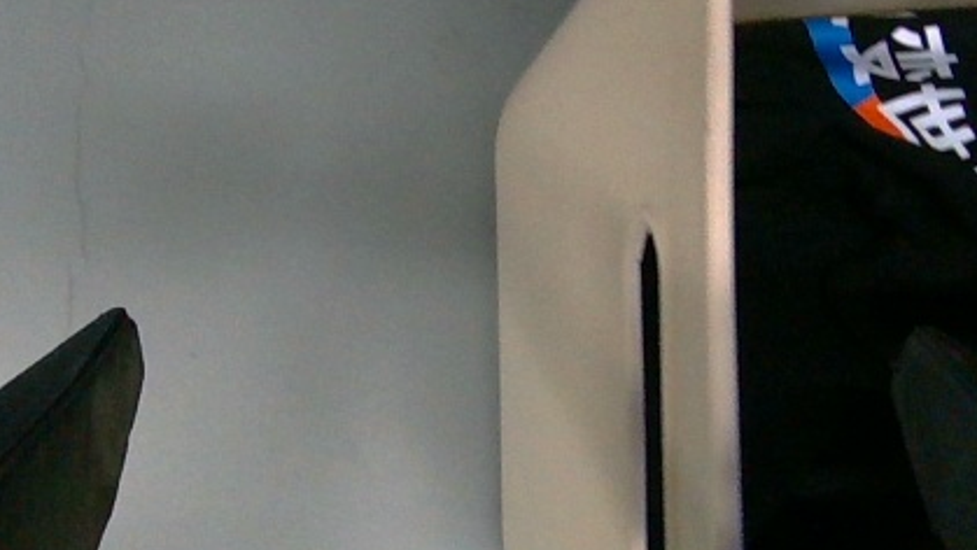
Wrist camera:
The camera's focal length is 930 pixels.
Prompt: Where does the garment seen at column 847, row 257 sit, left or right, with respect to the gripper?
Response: Right.

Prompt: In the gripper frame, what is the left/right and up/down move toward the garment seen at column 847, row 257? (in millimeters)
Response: Right: 127 mm / down: 106 mm.

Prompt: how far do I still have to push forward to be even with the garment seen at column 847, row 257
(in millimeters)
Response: Approximately 169 mm.

